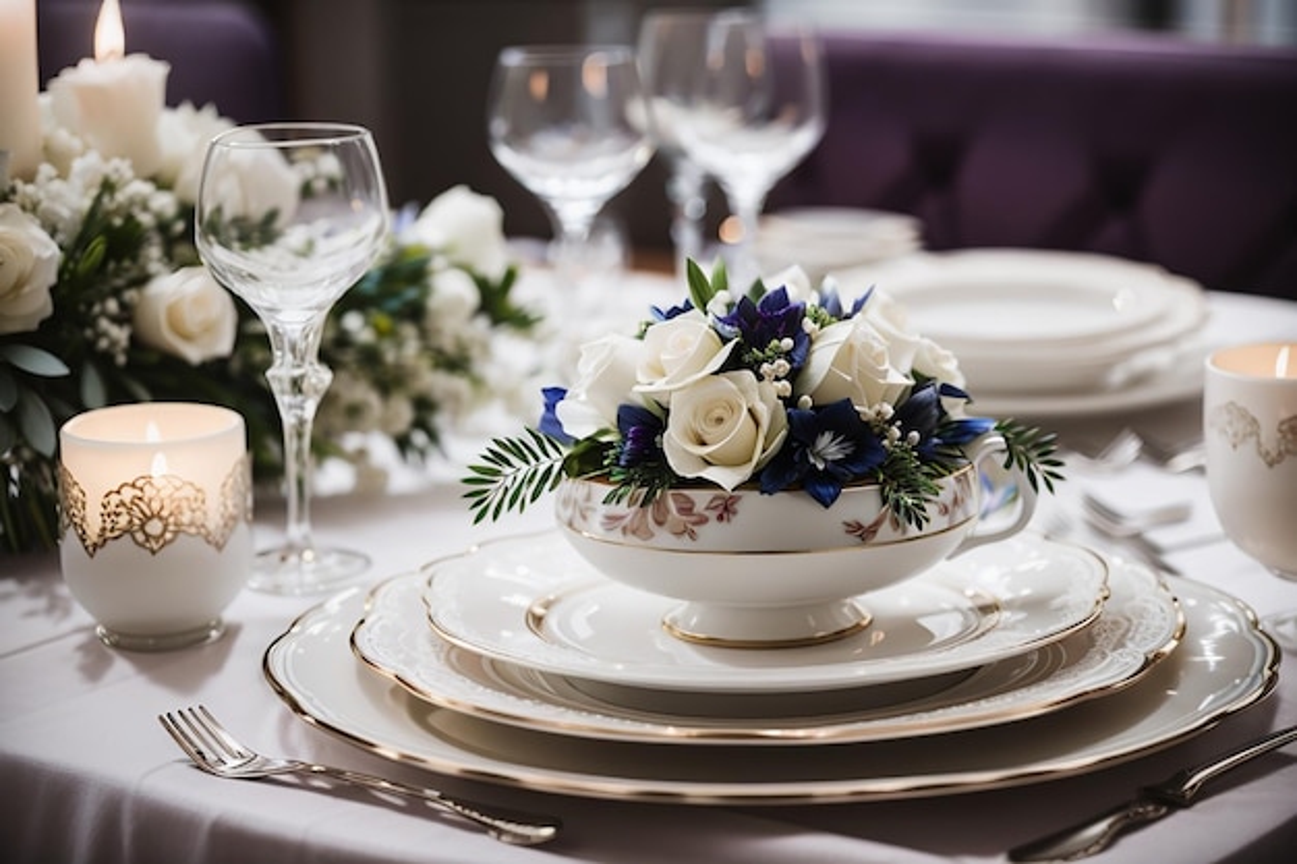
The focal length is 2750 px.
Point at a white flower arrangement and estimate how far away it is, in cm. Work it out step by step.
Pixel: (759, 407)
Endpoints: (473, 465), (1053, 436)
Size in the image = √((1053 - 473)² + (465 - 436)²) = 581 px
Actual size ≈ 18.9 cm
Distance from the camera = focal length · actual size / size in the image = 2750 · 18.9 / 581 = 89.5 cm
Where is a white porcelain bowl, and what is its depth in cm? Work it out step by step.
Pixel: (775, 552)
Endpoints: (589, 560), (1028, 519)
Size in the image = √((1028 - 589)² + (560 - 519)²) = 441 px
Actual size ≈ 14.3 cm
Distance from the camera = focal length · actual size / size in the image = 2750 · 14.3 / 441 = 89.2 cm
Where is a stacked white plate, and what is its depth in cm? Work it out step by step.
Pixel: (771, 715)
Endpoints: (274, 682), (1269, 674)
Size in the image = √((1269 - 274)² + (682 - 674)²) = 995 px
Actual size ≈ 31.8 cm
Distance from the camera = focal length · actual size / size in the image = 2750 · 31.8 / 995 = 87.9 cm
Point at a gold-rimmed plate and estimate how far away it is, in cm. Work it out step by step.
Pixel: (777, 778)
Endpoints: (305, 720), (1275, 678)
Size in the image = √((1275 - 305)² + (720 - 678)²) = 971 px
Actual size ≈ 30.1 cm
Distance from the camera = focal length · actual size / size in the image = 2750 · 30.1 / 971 = 85.2 cm
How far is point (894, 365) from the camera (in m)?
0.923
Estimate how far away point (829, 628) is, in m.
0.916
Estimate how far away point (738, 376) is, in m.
0.882
